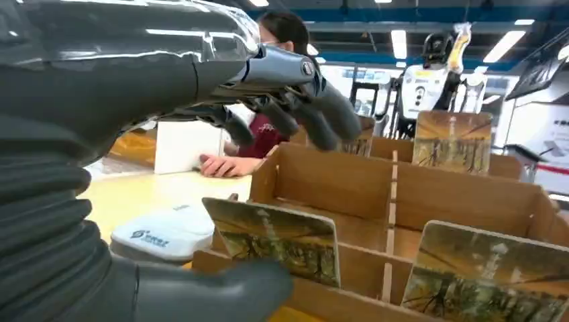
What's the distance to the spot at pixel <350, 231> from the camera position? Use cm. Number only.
21.4
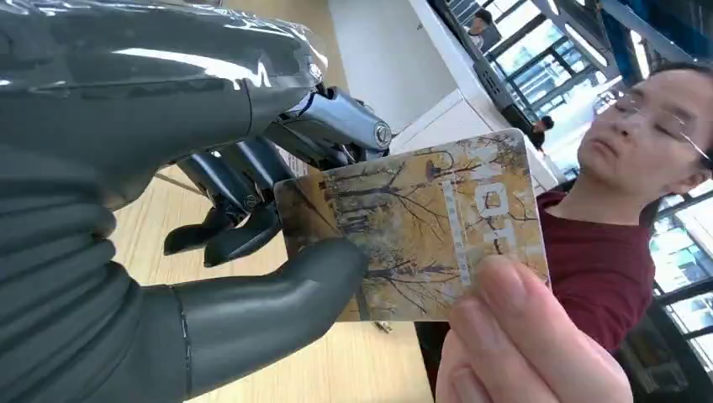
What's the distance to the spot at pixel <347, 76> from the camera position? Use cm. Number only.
89.2
